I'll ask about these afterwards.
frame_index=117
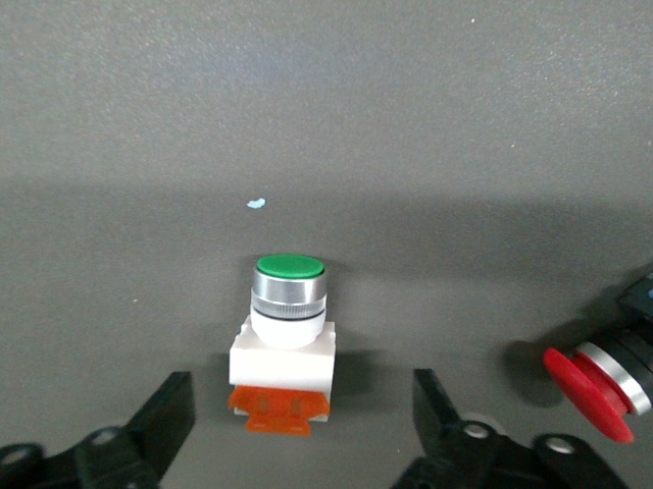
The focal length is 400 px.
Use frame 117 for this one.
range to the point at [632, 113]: 5.7 in.
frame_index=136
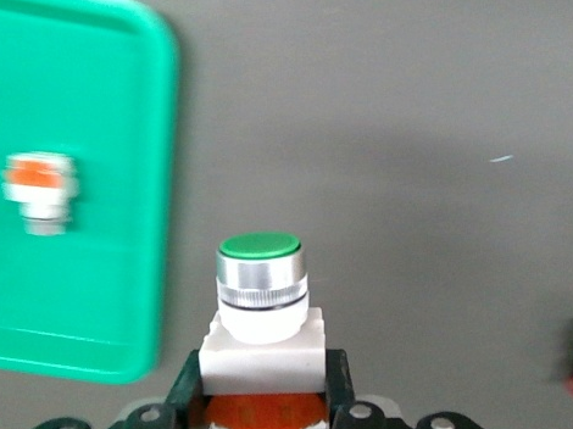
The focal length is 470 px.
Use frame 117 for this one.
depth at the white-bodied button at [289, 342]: 5.6 in.
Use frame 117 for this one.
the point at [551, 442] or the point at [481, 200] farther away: The point at [481, 200].
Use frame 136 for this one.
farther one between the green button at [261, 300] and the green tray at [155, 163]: The green tray.
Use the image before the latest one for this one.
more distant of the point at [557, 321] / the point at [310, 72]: The point at [557, 321].
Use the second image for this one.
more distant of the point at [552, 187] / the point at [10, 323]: The point at [10, 323].
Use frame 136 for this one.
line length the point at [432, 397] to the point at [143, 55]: 16.3 in.
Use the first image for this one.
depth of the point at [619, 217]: 6.1 in.
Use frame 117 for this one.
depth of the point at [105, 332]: 6.7 in.
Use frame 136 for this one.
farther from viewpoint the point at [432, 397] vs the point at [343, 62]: The point at [432, 397].
